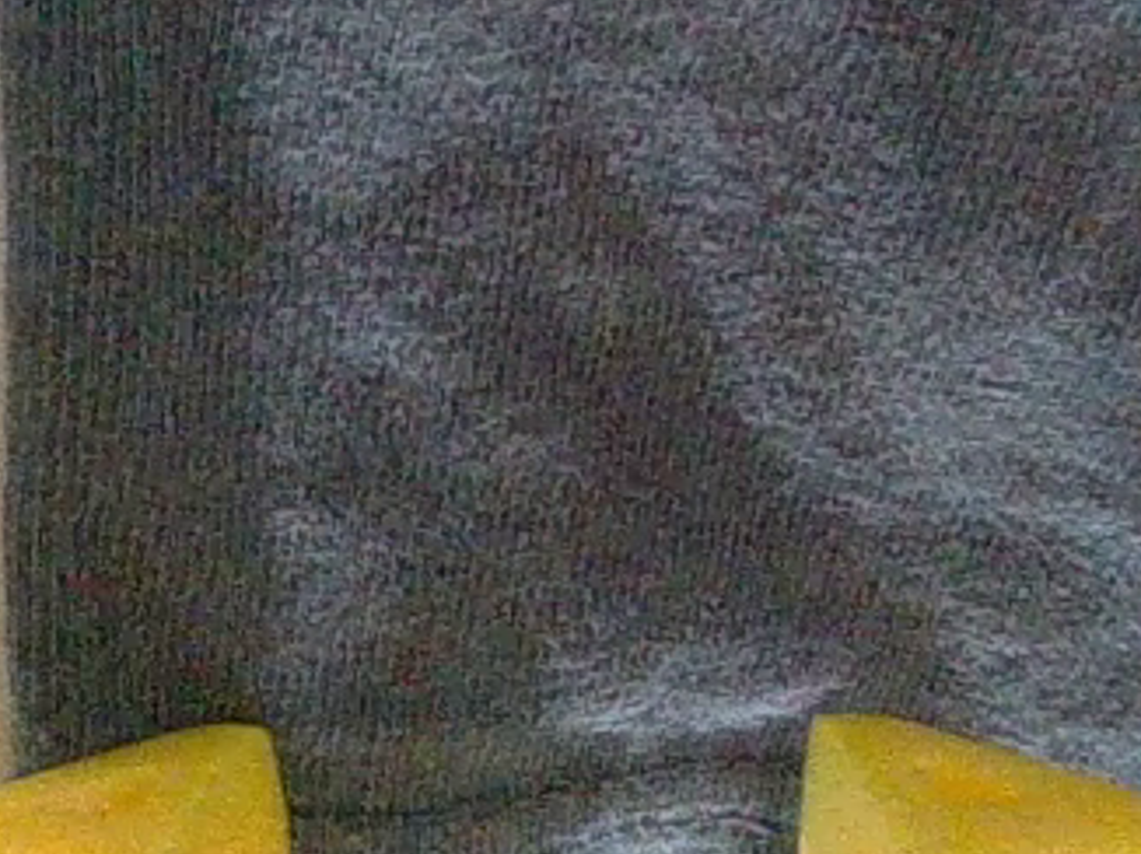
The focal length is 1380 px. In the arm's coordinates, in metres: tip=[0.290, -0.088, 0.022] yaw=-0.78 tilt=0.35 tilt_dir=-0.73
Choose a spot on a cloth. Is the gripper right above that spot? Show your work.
Cloth: pixel (834, 47)
Where the gripper would land: (521, 765)
Offset right in the image ≈ 0.021 m
Offset up in the image ≈ 0.049 m
Image right, in the arm's axes = (cos(yaw), sin(yaw)) = (cos(-0.78), sin(-0.78)) = (0.711, -0.703)
Image up, in the arm's axes = (-sin(yaw), cos(yaw)) = (0.703, 0.711)
Move = offset right · image right + offset up · image up = 0.021 · (0.711, -0.703) + 0.049 · (0.703, 0.711) = (0.049, 0.020) m
Goal = tip + move = (0.290, -0.088) + (0.049, 0.020) = (0.339, -0.068) m
Distance to move = √(0.049² + 0.020²) = 0.053 m
Lined up (within 0.02 m)? 0.053 ≥ 0.02, so no
